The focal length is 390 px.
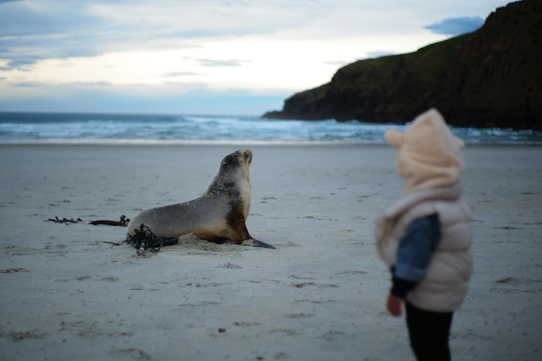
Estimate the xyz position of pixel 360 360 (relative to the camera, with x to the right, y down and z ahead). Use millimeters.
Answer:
(509, 1020, 2227)

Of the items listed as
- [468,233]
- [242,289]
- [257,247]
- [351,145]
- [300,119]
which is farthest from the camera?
[300,119]

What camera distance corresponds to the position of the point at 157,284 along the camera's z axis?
10.8 ft

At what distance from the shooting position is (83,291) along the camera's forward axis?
10.4ft

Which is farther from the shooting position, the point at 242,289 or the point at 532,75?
the point at 532,75

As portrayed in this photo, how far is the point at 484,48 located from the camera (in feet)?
154

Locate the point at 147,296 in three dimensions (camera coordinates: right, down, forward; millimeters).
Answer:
(-959, 903, 3061)

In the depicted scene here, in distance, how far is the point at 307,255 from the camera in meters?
4.12

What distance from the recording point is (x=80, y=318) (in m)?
2.71

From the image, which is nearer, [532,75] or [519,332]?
[519,332]

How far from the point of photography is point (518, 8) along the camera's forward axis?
43.8 meters

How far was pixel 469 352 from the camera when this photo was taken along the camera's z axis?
2322mm

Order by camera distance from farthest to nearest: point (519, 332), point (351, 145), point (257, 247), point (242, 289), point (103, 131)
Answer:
1. point (103, 131)
2. point (351, 145)
3. point (257, 247)
4. point (242, 289)
5. point (519, 332)

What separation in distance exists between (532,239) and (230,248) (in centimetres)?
360

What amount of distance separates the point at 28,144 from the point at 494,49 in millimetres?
47461

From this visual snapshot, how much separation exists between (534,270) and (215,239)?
3221mm

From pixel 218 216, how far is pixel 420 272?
10.4 feet

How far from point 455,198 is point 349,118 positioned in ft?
217

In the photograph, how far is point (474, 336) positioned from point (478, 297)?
663 millimetres

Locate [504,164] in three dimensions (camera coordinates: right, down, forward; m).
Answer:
(7.65, -0.52, 12.90)

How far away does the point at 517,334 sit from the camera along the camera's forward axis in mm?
2510

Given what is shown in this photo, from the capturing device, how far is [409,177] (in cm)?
172

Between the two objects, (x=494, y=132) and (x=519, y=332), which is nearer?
(x=519, y=332)
